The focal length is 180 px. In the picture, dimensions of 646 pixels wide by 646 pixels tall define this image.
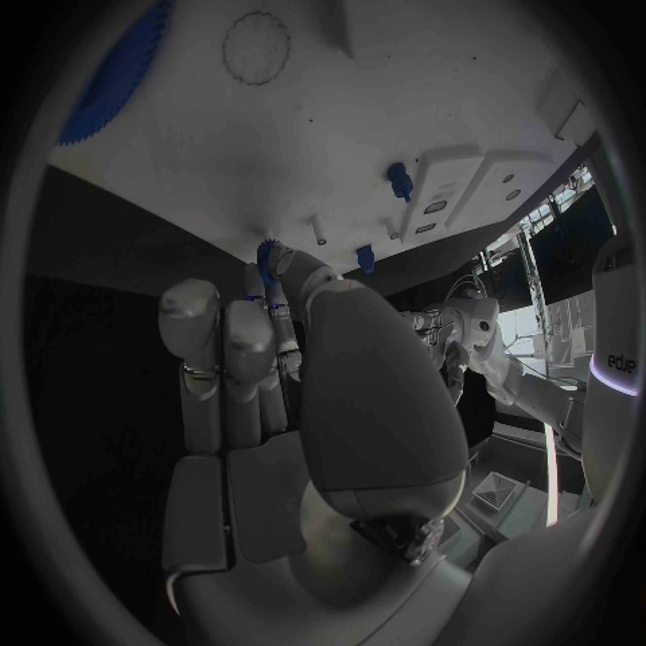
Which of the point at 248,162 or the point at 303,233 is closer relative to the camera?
the point at 248,162

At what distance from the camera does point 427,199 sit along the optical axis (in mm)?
125

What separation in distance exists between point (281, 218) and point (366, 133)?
7.3 cm

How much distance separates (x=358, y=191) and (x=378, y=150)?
0.108 ft

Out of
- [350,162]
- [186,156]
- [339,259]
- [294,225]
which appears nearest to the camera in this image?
[186,156]

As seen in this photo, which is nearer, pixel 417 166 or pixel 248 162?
pixel 248 162

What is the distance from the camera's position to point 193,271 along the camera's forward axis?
0.14 metres

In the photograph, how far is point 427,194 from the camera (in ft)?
0.39

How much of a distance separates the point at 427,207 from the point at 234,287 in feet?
0.72

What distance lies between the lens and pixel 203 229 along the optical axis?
0.329 feet

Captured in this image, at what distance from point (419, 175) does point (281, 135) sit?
0.10m

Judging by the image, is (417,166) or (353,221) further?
(353,221)

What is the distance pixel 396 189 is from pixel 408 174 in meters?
0.02

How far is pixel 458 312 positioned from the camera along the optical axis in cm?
24.4

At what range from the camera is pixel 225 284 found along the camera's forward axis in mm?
192

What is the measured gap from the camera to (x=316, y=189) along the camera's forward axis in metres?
0.11

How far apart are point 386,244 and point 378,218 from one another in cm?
6.4

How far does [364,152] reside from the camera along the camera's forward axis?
0.09m

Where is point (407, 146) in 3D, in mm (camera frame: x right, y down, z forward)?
(54, -87, 84)

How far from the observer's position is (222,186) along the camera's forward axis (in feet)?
0.26

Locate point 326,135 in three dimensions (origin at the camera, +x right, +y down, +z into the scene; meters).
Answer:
(0.004, -0.075, 0.072)

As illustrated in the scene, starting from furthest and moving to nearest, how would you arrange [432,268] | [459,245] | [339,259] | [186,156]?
[432,268] > [459,245] > [339,259] > [186,156]

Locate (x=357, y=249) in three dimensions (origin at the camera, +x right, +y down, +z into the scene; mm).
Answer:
(46, -68, 206)
